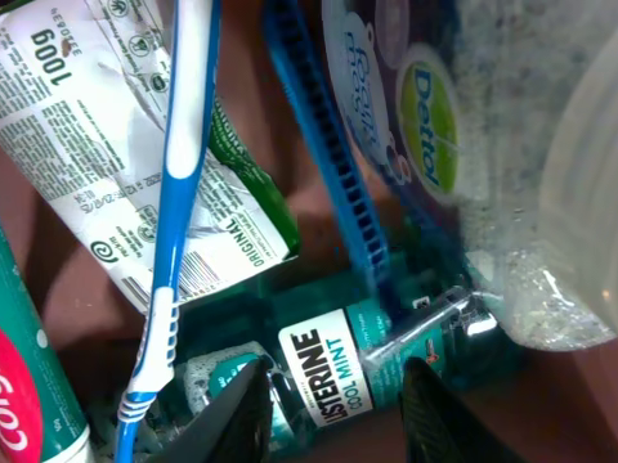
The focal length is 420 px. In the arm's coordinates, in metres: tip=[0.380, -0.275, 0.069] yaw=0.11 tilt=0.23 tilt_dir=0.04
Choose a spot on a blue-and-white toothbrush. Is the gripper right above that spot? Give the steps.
Blue-and-white toothbrush: pixel (197, 25)
Going straight down, the gripper lands at: (293, 232)
Offset right in the picture: about -0.023 m
Offset up in the picture: about 0.072 m
Picture right, in the arm's axes = (cos(yaw), sin(yaw)) = (cos(0.11), sin(0.11)) = (0.994, 0.110)
Picture up, in the arm's axes = (-sin(yaw), cos(yaw)) = (-0.110, 0.994)
Move = offset right * picture right + offset up * picture up = -0.023 * (0.994, 0.110) + 0.072 * (-0.110, 0.994) = (-0.031, 0.069) m
Target = tip + move = (0.380, -0.275) + (-0.031, 0.069) = (0.349, -0.206) m
Distance to move = sqrt((-0.031)^2 + 0.069^2) = 0.076 m
Lined up (within 0.02 m)? 0.076 >= 0.02, so no
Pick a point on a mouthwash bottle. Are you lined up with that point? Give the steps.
Mouthwash bottle: pixel (310, 327)
Going straight down, the gripper lands at: (293, 232)
Offset right in the picture: about 0.001 m
Offset up in the picture: about -0.024 m
Picture right, in the arm's axes = (cos(yaw), sin(yaw)) = (cos(0.11), sin(0.11)) = (0.994, 0.110)
Picture up, in the arm's axes = (-sin(yaw), cos(yaw)) = (-0.110, 0.994)
Move = offset right * picture right + offset up * picture up = 0.001 * (0.994, 0.110) + (-0.024) * (-0.110, 0.994) = (0.004, -0.024) m
Target = tip + move = (0.380, -0.275) + (0.004, -0.024) = (0.384, -0.299) m
Distance to move = sqrt(0.004^2 + (-0.024)^2) = 0.024 m
Lined up (within 0.02 m)? 0.024 >= 0.02, so no
